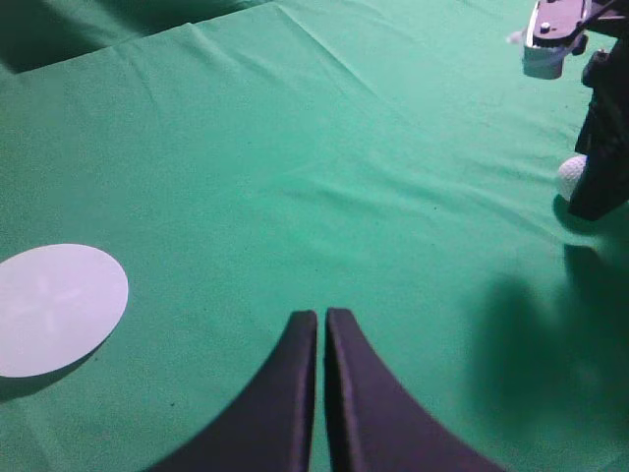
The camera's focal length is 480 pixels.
depth from camera for the spot at (422, 149)
Use inches. Roughly is fine.
Answer: Roughly 19 inches
What depth does the camera see the spot at (567, 330) at (inches)? Roughly is fine.
Answer: Roughly 13 inches
Estimate how far from the lens the spot at (138, 116) is. Use inches. Roughly is fine.
Answer: Roughly 21 inches
Compute the norm of the vector from the spot at (481, 207) to the spot at (567, 330). Use inches. Roughly is fine.
Answer: Roughly 5 inches
The spot at (310, 204): more than 40 inches from the lens or not? Reply YES or NO.
Answer: NO
Camera distance of the spot at (481, 207) (inches)? Roughly is fine.
Answer: Roughly 16 inches
what depth is the spot at (465, 211) at
Use inches. Roughly is fine.
Answer: Roughly 16 inches
Tell me if the spot at (251, 272) is nearer to the camera than 10 inches. Reply YES or NO.
Answer: NO
